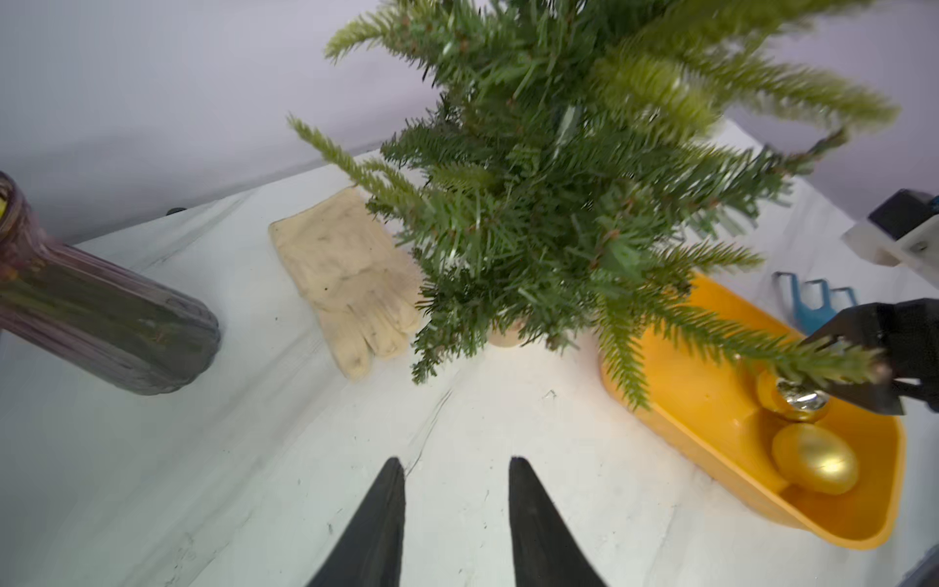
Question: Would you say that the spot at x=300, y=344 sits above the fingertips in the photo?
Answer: yes

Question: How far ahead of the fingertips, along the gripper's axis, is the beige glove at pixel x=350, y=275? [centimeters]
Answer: 32.5

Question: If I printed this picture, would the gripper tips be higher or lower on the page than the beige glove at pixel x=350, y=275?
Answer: lower

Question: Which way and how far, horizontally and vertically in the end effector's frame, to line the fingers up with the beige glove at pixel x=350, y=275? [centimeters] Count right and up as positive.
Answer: [-14.3, -8.9]

